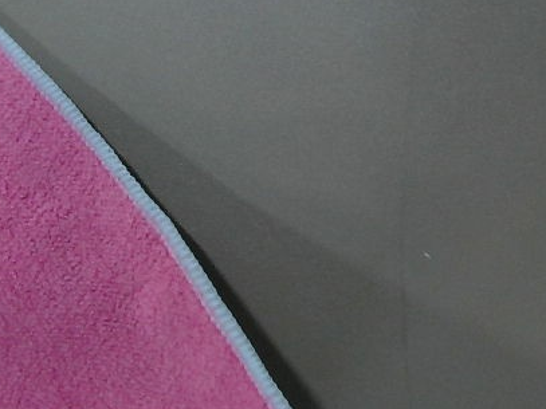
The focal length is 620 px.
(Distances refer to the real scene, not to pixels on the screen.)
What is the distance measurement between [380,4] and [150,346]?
13.3cm

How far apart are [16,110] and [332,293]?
0.129 m

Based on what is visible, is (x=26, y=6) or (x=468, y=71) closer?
(x=468, y=71)

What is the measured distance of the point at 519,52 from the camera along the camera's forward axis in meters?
0.187

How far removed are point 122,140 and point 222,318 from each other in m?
0.074

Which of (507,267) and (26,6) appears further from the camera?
(26,6)

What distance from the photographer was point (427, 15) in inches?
7.59

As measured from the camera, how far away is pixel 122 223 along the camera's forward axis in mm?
213

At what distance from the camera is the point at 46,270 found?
21.8 cm

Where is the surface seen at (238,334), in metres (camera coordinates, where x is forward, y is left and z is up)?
(0.193, 0.011, -0.041)

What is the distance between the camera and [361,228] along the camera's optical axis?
203 millimetres

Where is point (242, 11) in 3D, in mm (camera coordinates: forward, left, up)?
(207, 10, 65)

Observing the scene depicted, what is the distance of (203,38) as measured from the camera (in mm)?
211

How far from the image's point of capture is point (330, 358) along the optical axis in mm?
208

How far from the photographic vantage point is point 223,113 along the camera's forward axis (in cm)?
21.1

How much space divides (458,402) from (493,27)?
0.119 metres

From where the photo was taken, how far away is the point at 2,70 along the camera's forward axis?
22.4 centimetres

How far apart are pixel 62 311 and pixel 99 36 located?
0.097 m

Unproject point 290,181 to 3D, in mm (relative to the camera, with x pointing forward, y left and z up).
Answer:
(207, -6, 8)

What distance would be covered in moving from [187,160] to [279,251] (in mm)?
45
